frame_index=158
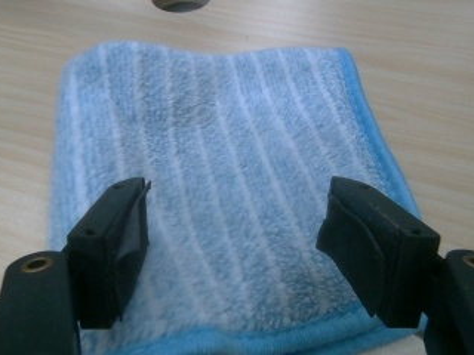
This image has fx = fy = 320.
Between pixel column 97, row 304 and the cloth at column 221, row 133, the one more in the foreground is pixel column 97, row 304.
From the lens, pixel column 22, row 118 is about 0.188 meters away.
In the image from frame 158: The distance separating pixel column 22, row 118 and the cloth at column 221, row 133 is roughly 0.125 meters.
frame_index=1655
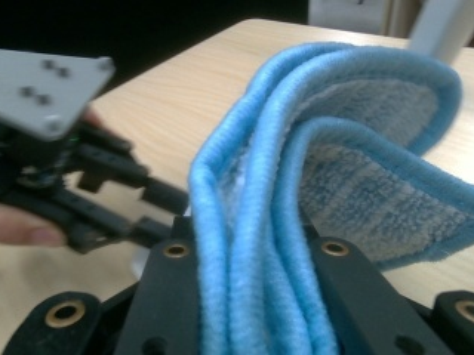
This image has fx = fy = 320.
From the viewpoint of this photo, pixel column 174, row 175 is 0.309 meters away.
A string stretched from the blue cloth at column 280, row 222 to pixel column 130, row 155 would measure 0.171 meters.
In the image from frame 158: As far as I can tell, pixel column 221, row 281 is 0.136 meters from the camera.
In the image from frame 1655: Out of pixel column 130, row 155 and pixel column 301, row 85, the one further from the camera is pixel column 130, row 155.
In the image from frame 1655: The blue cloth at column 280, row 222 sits 0.080 meters from the camera.
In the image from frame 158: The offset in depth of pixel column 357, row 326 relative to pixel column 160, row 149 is -0.051 meters.
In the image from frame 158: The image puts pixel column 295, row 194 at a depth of 0.162 meters.
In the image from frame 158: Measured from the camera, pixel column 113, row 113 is 0.180 meters away.
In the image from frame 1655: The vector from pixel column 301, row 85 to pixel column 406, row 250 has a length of 0.084 meters.
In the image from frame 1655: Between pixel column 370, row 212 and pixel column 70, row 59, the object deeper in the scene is pixel column 70, row 59.
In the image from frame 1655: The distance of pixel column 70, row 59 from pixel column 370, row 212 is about 0.154 meters.
